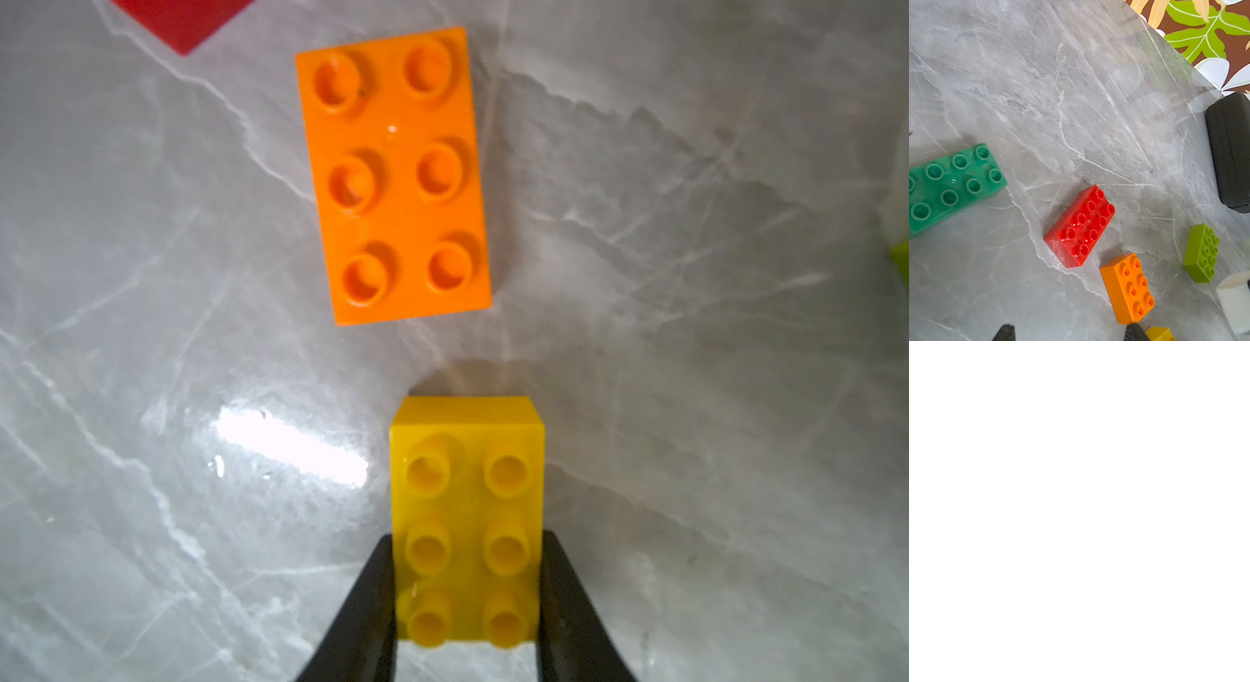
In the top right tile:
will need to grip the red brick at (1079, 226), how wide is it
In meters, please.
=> It measures about 0.035 m.
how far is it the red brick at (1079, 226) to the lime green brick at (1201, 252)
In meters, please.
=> Close to 0.187 m.
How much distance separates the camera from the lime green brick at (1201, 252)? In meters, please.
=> The camera is 0.302 m from the lime green brick at (1201, 252).
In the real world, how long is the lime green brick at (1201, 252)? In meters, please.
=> Probably 0.071 m.
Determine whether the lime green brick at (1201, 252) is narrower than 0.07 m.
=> yes
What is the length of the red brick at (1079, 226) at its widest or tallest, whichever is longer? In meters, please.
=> Best guess, 0.066 m.
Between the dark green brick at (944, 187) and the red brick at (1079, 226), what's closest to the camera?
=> The dark green brick is nearer the lens.
